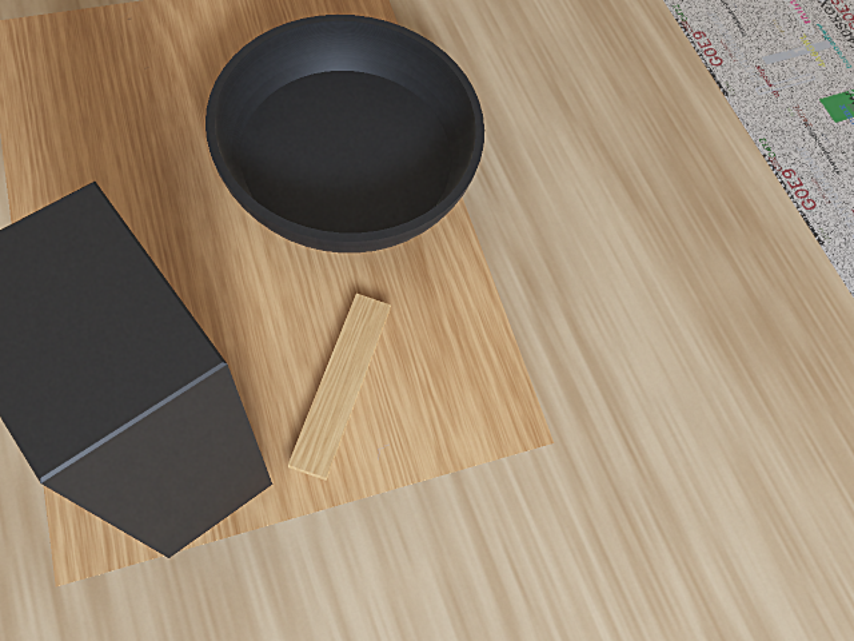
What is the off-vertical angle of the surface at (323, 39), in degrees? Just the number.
15
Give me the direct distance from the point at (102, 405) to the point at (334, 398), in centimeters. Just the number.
15.8
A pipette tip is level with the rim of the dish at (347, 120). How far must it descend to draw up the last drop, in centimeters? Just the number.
2.6
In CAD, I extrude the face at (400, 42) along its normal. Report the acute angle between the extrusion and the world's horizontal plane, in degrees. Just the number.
9
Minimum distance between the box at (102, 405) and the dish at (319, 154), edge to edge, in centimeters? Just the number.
6.5
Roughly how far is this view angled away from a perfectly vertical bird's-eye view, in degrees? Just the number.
24
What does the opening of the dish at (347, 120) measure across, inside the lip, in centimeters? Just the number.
12.1
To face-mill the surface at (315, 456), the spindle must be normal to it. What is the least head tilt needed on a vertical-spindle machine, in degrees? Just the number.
0
